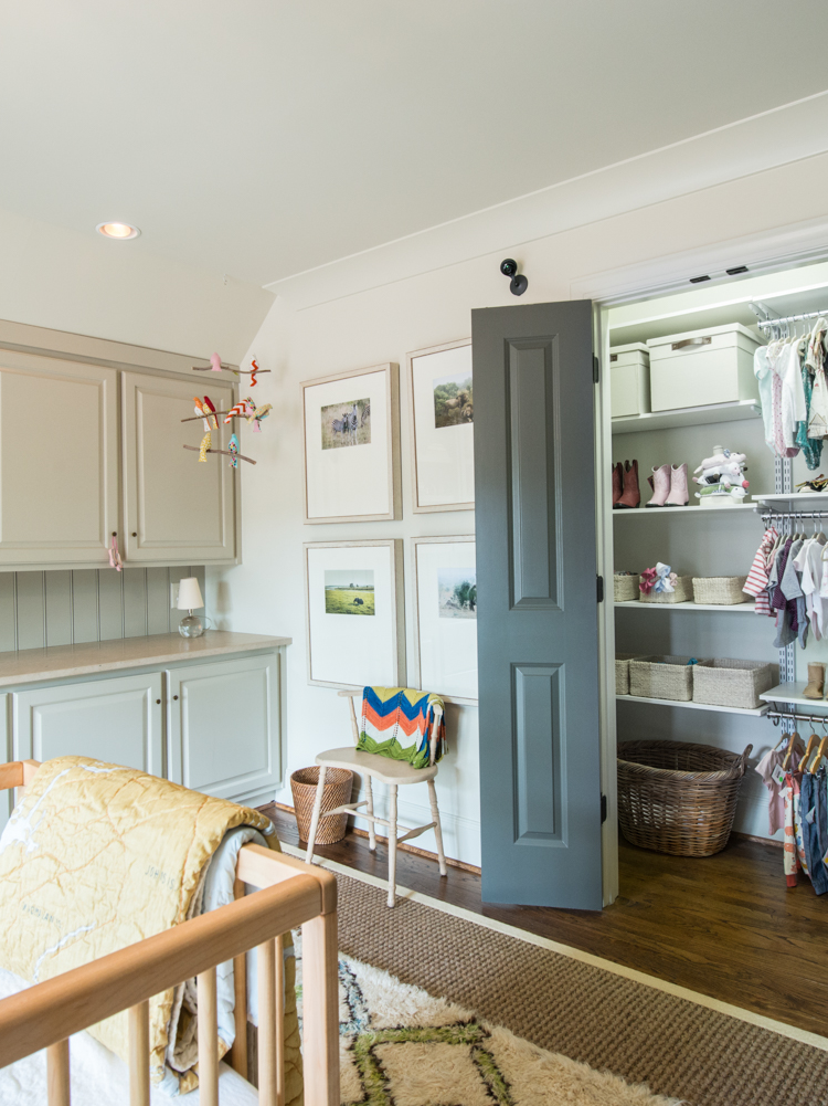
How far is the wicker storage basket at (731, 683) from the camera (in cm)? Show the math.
Endpoints: (693, 675), (778, 683)
Actual size: about 32.6 cm
Size in the image = sqrt((778 - 693)^2 + (683 - 675)^2) = 85 px
Focal length: about 790 px
Distance = focal length * actual size / size in the image = 790 * 32.6 / 85 = 303.0 cm
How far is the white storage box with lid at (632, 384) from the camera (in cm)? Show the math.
Endpoints: (629, 344), (630, 416)
Actual size: about 29.3 cm
Size in the image = sqrt((630 - 629)^2 + (416 - 344)^2) = 72 px
Distance = focal length * actual size / size in the image = 790 * 29.3 / 72 = 321.5 cm
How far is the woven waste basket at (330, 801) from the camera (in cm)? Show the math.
Endpoints: (318, 767), (318, 844)
Actual size: about 31.8 cm
Size in the image = 844 - 767 = 77 px
Distance = focal length * actual size / size in the image = 790 * 31.8 / 77 = 326.3 cm
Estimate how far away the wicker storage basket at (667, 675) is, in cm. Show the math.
Endpoints: (629, 674), (693, 680)
Actual size: about 25.8 cm
Size in the image = sqrt((693 - 629)^2 + (680 - 674)^2) = 64 px
Distance = focal length * actual size / size in the image = 790 * 25.8 / 64 = 318.5 cm
